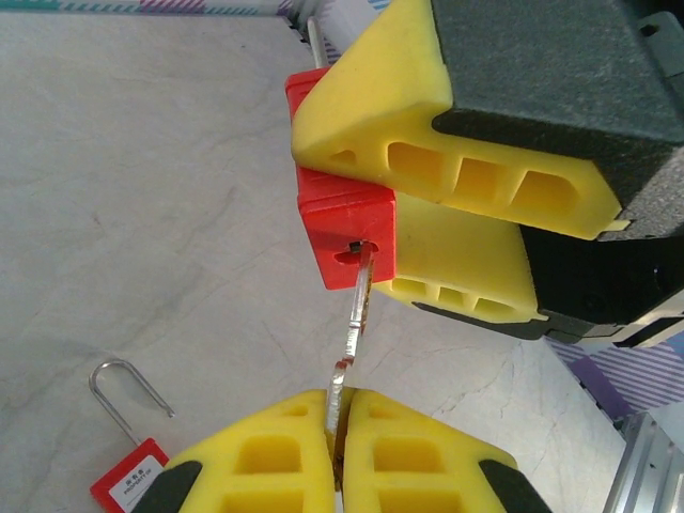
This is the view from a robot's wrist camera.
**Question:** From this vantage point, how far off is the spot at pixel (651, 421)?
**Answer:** 51.4 centimeters

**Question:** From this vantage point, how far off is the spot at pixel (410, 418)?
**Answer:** 7.7 centimeters

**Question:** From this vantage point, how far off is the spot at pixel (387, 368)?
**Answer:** 37.8 centimeters

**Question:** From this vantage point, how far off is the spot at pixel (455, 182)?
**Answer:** 7.8 centimeters

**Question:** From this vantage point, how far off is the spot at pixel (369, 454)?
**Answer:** 6.5 centimeters

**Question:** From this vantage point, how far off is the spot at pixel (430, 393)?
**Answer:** 38.4 centimeters

